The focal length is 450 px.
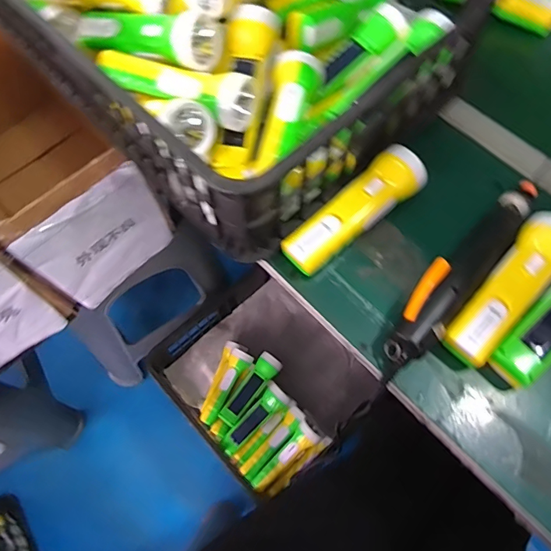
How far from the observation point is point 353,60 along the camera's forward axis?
0.514m

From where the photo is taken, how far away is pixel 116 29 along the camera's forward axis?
0.491 metres

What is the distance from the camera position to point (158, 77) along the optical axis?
46.4 cm

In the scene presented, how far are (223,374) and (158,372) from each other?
0.484 ft

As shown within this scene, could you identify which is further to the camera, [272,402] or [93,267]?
[272,402]

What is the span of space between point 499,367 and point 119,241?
1.738ft

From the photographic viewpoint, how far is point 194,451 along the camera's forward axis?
114.6 cm

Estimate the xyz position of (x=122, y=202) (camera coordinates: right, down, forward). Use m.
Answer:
(-0.211, -0.101, 0.615)

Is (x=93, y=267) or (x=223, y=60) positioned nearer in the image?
(x=223, y=60)

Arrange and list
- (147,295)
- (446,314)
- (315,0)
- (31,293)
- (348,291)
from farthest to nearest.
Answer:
1. (147,295)
2. (31,293)
3. (315,0)
4. (348,291)
5. (446,314)

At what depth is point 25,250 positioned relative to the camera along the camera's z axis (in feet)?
1.810

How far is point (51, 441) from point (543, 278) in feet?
3.622

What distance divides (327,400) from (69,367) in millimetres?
687

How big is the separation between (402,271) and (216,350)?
704mm

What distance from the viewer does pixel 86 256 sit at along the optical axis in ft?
2.103

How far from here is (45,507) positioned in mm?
1101

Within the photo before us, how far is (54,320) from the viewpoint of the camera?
2.240 feet

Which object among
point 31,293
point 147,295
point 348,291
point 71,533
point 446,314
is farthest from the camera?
point 147,295

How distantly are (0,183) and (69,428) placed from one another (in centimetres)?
60.9

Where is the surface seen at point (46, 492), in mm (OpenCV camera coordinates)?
(-570, 540, 1111)

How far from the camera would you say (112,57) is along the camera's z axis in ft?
1.561

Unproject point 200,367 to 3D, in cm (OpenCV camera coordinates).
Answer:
(-18.2, 22.3, 107.8)

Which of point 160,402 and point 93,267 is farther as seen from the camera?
point 160,402
